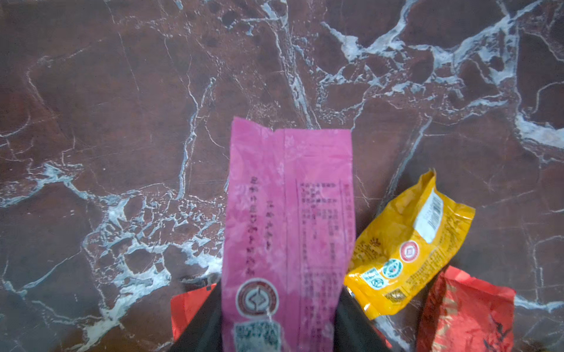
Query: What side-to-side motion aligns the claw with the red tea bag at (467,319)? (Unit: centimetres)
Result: It's 15.0 cm to the right.
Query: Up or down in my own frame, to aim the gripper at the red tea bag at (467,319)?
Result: Go down.
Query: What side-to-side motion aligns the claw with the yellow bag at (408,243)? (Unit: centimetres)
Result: It's 9.4 cm to the right.
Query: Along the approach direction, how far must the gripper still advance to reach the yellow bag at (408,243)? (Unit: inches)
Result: 1.7 in forward.
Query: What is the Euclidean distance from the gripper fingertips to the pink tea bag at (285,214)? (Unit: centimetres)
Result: It's 4.3 cm.
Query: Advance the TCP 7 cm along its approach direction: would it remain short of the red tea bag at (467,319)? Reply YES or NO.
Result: NO
